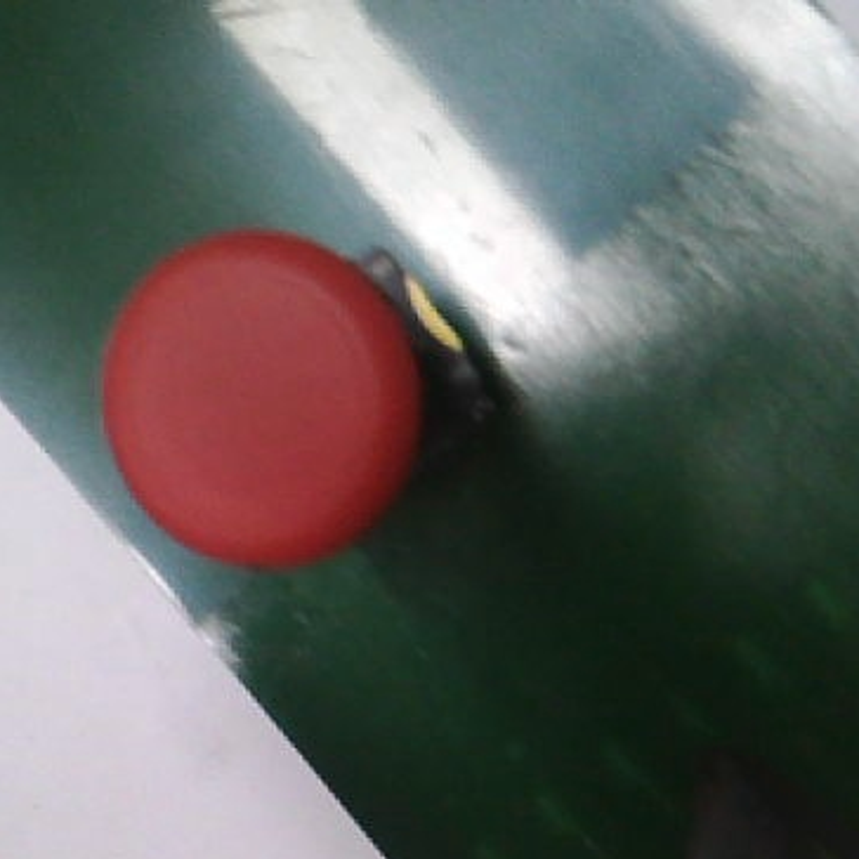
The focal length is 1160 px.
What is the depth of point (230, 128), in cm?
20.7
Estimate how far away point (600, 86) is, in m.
0.19
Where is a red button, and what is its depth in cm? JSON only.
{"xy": [258, 359], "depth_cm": 12.2}
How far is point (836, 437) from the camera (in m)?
0.19
